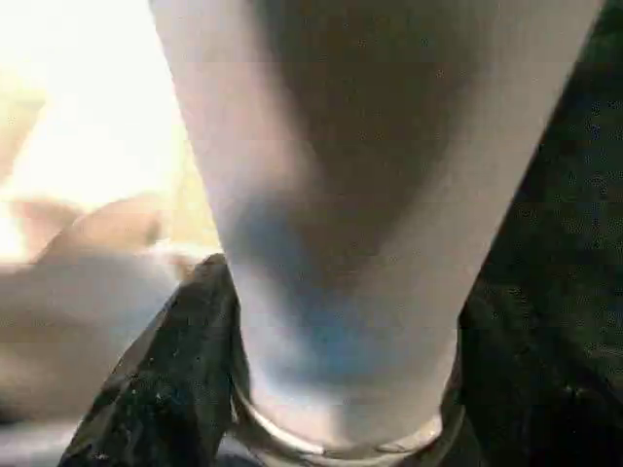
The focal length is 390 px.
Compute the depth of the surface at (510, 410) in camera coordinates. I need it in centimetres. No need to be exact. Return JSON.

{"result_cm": 7}

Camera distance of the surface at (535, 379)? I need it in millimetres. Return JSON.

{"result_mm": 63}

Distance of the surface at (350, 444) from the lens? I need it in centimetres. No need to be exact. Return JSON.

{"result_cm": 8}

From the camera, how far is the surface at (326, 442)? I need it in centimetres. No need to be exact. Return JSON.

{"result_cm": 8}

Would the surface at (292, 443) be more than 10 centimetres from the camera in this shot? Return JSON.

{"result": false}

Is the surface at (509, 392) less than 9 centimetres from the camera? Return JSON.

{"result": true}

